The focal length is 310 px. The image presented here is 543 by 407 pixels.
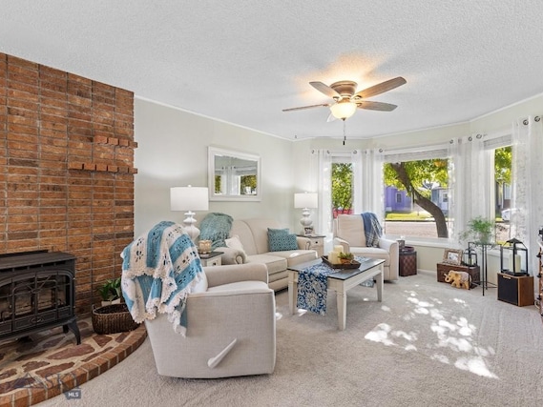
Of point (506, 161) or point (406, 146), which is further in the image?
point (406, 146)

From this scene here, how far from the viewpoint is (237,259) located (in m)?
3.61

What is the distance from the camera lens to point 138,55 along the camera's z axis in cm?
266

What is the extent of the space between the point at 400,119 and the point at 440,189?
5.15 feet

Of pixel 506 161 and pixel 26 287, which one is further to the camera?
pixel 506 161

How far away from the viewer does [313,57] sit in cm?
264

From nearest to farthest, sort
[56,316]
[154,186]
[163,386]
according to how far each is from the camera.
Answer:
[163,386] < [56,316] < [154,186]

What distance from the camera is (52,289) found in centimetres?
245

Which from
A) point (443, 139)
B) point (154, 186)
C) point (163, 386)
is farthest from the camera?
point (443, 139)

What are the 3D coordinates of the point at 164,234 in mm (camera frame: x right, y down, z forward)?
(-705, 208, 2062)

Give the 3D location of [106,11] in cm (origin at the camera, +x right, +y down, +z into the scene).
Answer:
(-108, -126, 205)

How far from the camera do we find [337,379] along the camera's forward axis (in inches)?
82.7

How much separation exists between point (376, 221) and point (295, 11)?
383cm

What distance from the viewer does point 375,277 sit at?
3.81m

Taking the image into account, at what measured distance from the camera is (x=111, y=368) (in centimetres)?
227

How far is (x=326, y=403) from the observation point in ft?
6.10

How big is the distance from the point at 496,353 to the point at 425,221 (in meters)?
3.31

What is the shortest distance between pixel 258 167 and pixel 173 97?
2.00m

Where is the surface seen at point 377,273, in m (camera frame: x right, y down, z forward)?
(1.25, 0.82, 3.66)

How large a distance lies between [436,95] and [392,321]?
8.50 ft

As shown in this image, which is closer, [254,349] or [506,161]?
[254,349]

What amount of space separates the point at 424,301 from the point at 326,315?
51.7 inches

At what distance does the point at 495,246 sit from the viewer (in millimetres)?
4342
